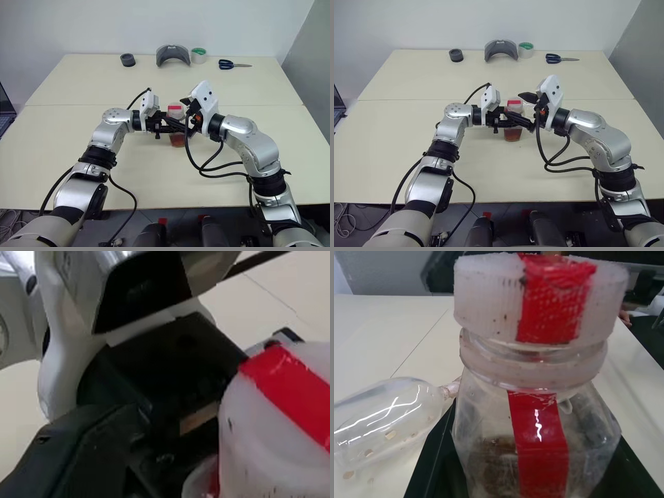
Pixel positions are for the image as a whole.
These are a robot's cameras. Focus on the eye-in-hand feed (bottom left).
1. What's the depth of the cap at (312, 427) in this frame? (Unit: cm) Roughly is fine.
9 centimetres from the camera.
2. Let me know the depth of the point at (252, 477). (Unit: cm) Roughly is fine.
9 centimetres, roughly.
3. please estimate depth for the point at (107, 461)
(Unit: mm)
The depth is 87 millimetres.
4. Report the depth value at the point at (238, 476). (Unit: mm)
It's about 97 millimetres away.
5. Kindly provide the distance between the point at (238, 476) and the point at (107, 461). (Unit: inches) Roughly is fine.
The distance is about 1 inch.
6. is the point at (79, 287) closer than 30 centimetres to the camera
yes
